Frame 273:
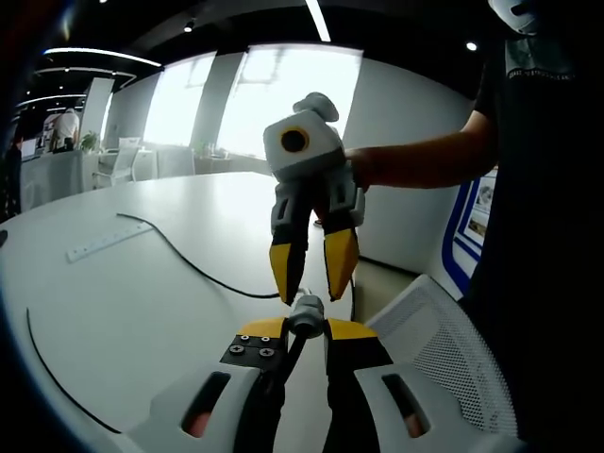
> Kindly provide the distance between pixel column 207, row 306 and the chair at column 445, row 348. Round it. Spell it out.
thirty-seven centimetres
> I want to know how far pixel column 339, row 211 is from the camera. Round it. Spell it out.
sixteen centimetres
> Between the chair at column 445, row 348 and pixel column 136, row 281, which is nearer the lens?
the chair at column 445, row 348
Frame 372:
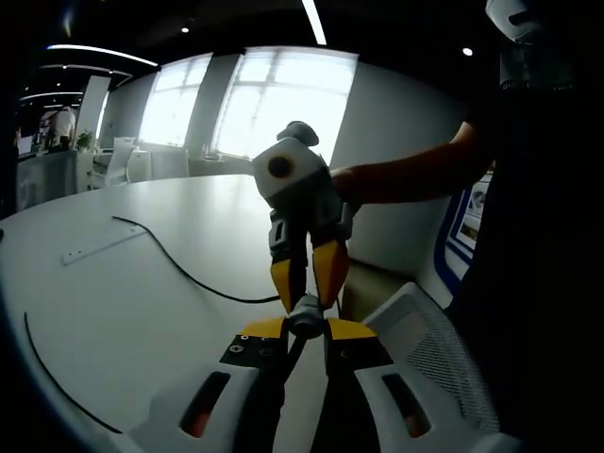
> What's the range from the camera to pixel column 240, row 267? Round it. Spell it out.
forty-seven centimetres
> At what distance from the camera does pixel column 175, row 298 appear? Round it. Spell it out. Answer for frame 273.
twenty-eight centimetres
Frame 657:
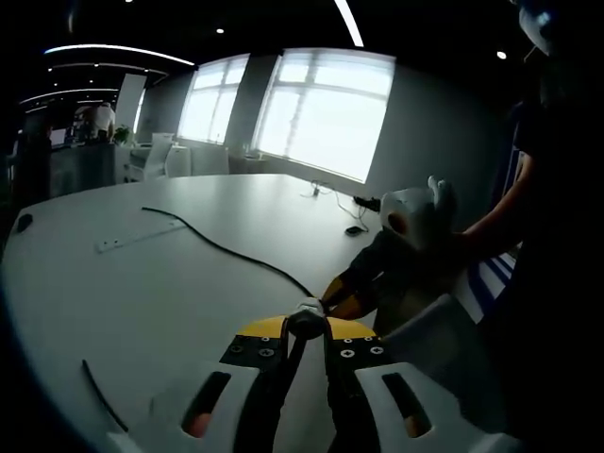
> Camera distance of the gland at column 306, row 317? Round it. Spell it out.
ten centimetres
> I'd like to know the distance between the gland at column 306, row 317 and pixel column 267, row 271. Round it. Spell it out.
thirty-seven centimetres
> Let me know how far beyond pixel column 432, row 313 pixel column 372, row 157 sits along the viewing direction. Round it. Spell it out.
one hundred ninety-eight centimetres
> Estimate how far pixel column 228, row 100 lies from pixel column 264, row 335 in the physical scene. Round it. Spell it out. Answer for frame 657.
four hundred seventeen centimetres
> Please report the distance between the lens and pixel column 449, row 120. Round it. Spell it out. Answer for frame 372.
one hundred seventy-two centimetres
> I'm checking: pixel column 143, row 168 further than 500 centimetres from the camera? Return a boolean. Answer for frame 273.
false
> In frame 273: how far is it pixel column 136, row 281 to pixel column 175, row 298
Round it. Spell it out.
ten centimetres
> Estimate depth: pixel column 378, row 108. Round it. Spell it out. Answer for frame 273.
one hundred ninety-three centimetres
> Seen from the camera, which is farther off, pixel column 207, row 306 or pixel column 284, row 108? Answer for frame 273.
pixel column 284, row 108
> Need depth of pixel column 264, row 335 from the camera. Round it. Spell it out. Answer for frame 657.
nine centimetres
